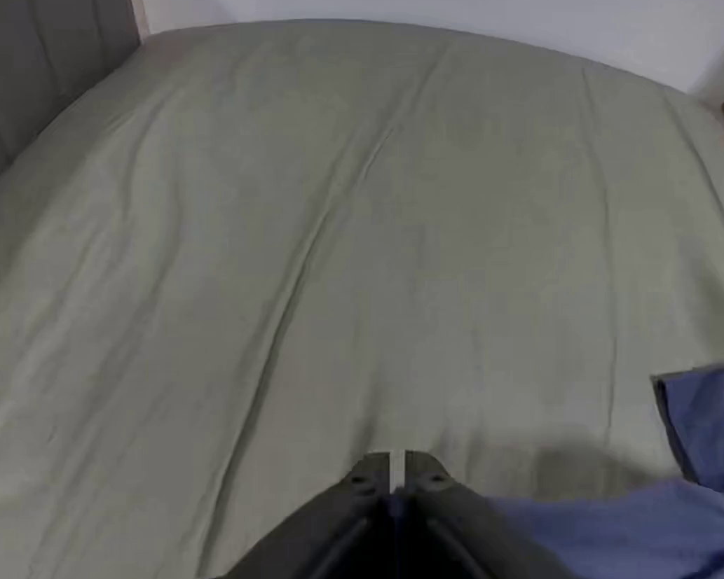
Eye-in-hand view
The camera is separated from the spot at (607, 451) by 24 centimeters.
The estimated distance from the spot at (151, 561) to the spot at (438, 539) is 23 centimeters.
A string stretched from the spot at (113, 563) to the spot at (336, 80) would measure 62 centimeters.
